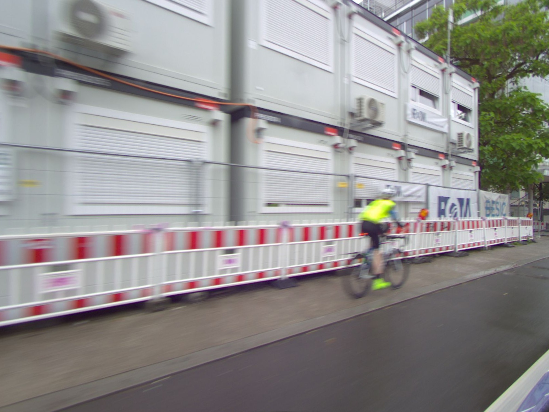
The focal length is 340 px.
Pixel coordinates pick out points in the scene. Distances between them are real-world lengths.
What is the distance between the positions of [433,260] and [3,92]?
8969 mm

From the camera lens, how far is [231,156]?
20.3 ft

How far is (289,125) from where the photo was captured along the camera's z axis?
20.7 ft

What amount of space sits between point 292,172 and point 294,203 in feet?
1.83

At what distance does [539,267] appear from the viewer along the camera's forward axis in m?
8.26

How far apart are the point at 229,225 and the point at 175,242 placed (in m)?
1.59

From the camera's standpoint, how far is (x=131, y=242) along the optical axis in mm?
4355

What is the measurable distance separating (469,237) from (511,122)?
842 cm

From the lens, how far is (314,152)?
6.73 metres

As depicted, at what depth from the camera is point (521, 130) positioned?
44.9 feet

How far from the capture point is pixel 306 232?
616 cm

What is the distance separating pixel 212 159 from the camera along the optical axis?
5.32 meters

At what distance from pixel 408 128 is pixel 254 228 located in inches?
219

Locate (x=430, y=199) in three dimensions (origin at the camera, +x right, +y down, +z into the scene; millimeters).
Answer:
(4292, -158, 9250)

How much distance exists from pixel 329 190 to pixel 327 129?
119 centimetres

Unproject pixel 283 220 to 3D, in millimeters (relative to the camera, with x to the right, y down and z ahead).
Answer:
(170, 248, 6202)

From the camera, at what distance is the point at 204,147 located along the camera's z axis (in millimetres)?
5260

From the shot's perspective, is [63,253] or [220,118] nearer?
[63,253]

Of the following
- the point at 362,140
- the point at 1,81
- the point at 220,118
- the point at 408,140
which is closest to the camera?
the point at 1,81

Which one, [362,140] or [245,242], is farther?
[362,140]

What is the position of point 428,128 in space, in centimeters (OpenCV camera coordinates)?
(437, -212, 952)

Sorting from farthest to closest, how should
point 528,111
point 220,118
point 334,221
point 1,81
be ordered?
1. point 528,111
2. point 334,221
3. point 220,118
4. point 1,81

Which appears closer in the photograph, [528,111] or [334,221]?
[334,221]
